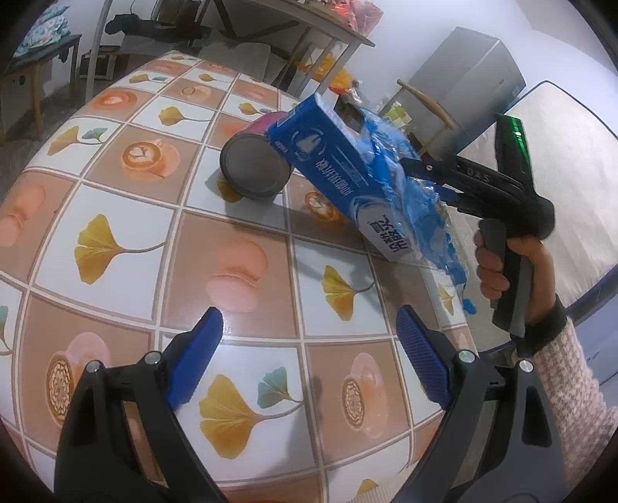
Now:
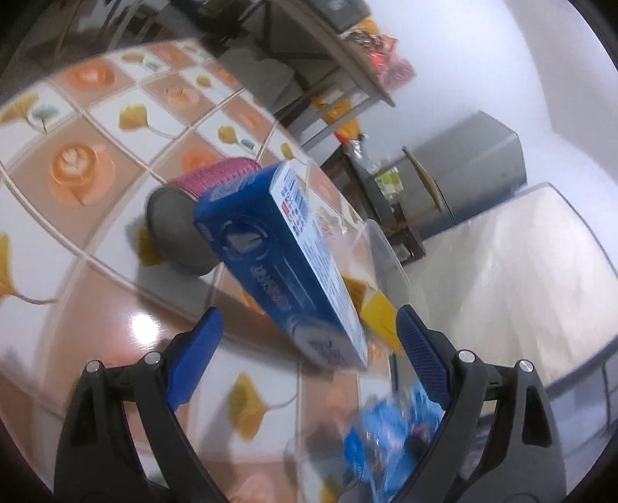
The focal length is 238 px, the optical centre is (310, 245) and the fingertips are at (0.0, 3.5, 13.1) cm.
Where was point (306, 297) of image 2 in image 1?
[359, 176]
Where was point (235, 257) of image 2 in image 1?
[304, 158]
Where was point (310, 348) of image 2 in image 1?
[373, 231]
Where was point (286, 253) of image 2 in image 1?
[337, 142]
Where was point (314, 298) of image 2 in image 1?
[365, 175]
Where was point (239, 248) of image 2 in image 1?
[306, 149]
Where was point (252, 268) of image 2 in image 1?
[317, 163]
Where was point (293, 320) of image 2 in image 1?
[355, 202]
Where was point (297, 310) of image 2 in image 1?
[355, 191]
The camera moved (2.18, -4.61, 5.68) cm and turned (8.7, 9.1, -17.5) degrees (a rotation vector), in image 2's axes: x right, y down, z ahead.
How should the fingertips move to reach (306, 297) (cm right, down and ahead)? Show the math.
In image 1: (359, 176)
Lens distortion: small
Corrected for the turn = (359, 176) rotated by (-8.7, -9.1, 17.5) degrees = (332, 226)
Shift in y = 226 - 297 = -71 px
Pixels from centre = 226 - 245 = -19 px
Depth = (focal length * move down - pixels from centre * move ahead) / shift = (238 * (-4.61) - (-19) * 5.68) / (-71) = (-1097.18 - (-107.92)) / (-71) = -989.26 / (-71) = 13.9 cm
Right of the camera = (x - centre x) * depth / focal length = (306 - 310) * 13.9 / 238 = -0.2 cm
Down from the camera = (y - centre y) * depth / focal length = (297 - 245) * 13.9 / 238 = 3.0 cm
Offset = (right, down, depth) - fingertips = (-0.2, 3.0, 13.9) - (0.0, 3.5, 13.1) = (-0.2, -0.5, 0.8) cm
Between the fingers? maybe
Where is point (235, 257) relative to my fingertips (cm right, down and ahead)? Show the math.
In image 1: (304, 158)
Lens distortion: too large to triangulate
Depth by eye ~ 11.6 cm
Right of the camera = (x - centre x) * depth / focal length = (235 - 310) * 11.6 / 238 = -3.7 cm
Down from the camera = (y - centre y) * depth / focal length = (257 - 245) * 11.6 / 238 = 0.6 cm
Offset = (right, down, depth) - fingertips = (-3.7, 0.6, 11.6) - (0.0, 3.5, 13.1) = (-3.7, -2.9, -1.5) cm
Between the fingers? no
